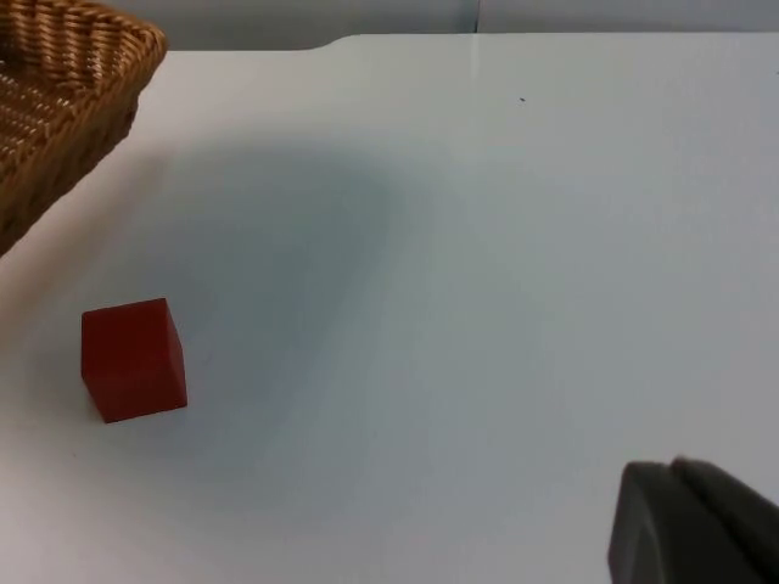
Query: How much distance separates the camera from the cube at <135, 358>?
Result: Roughly 41.8 cm from the viewpoint.
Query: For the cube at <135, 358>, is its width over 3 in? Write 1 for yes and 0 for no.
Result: 0
